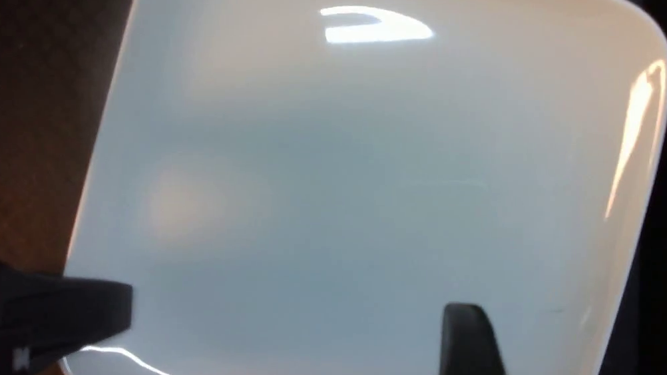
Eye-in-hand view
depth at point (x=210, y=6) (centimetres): 31.1
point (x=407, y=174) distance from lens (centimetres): 29.2
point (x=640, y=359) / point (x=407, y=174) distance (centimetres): 13.4
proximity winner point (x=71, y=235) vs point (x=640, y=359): point (x=640, y=359)
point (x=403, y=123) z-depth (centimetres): 29.4
